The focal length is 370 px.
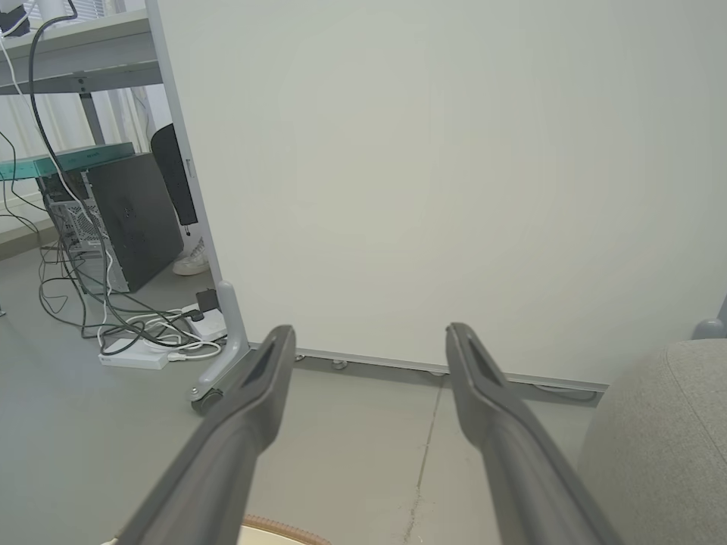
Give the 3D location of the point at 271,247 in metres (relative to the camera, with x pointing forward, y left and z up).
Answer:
(0.762, 0.189, 0.052)

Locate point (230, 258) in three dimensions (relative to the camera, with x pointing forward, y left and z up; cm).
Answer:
(80.0, 28.6, 3.0)

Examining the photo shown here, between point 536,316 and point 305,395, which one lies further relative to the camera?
point 305,395

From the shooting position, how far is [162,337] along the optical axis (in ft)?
3.415

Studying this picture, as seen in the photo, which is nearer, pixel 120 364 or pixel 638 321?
pixel 638 321

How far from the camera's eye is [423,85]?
559mm

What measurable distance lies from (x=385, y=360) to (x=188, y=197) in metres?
1.030

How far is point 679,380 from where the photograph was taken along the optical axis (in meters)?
0.348

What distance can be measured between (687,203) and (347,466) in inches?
26.97

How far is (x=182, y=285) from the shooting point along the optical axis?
143.5 cm

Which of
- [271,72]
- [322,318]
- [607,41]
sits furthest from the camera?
[322,318]

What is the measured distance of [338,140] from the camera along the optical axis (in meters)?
0.628

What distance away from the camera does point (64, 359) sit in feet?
3.332

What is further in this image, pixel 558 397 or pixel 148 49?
pixel 558 397

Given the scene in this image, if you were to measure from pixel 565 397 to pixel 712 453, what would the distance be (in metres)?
0.544

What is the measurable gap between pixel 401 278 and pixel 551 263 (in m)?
0.262

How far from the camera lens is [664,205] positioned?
1.808 ft

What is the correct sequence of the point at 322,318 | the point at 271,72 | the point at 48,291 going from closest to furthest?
the point at 271,72
the point at 322,318
the point at 48,291

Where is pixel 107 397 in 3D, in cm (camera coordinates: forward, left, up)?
(85.9, 59.7, -29.3)

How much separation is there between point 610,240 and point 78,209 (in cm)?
150.1

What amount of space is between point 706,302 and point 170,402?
1.047m

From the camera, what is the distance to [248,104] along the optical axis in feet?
2.089

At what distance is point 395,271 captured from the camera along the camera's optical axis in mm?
715
